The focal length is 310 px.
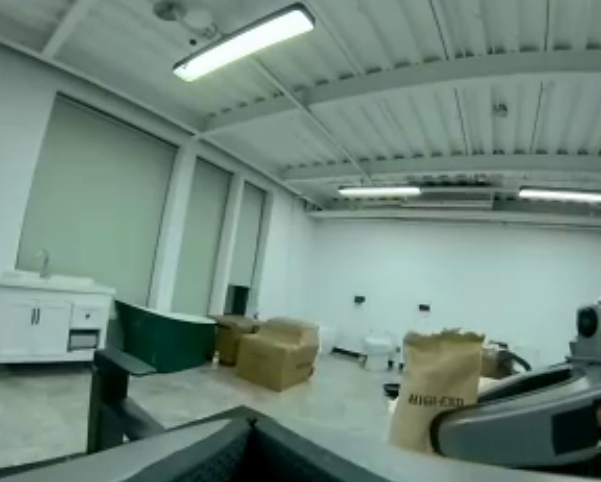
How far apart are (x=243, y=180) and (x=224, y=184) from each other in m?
0.32

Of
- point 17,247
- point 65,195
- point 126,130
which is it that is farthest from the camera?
point 126,130

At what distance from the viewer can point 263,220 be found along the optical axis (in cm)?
535.8

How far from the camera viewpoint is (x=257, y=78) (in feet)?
9.88

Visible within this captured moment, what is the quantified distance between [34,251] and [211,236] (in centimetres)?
249.7

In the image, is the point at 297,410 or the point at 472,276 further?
the point at 472,276

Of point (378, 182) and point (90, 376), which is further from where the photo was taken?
point (378, 182)

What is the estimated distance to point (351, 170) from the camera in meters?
4.76

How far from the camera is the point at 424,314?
5241 mm

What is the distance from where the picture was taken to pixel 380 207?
5.64 meters

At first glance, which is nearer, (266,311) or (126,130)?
(126,130)

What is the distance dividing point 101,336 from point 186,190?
7.256 ft

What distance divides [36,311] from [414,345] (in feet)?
9.39

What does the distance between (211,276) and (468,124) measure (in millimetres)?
3906

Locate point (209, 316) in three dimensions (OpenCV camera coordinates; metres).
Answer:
(-1.286, 1.075, 4.286)

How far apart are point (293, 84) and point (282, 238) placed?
2.93 meters

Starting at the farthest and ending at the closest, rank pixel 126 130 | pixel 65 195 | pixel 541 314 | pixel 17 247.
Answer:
pixel 541 314 → pixel 126 130 → pixel 65 195 → pixel 17 247

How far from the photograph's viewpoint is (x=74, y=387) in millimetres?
2041

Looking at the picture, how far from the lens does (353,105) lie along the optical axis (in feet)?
10.93

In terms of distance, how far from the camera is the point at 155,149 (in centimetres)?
367.2

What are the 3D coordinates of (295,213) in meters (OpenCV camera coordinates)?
(-0.091, -0.503, 5.845)

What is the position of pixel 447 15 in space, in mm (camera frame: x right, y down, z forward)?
(1083, -1607, 1974)

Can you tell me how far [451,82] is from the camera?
2.42 m
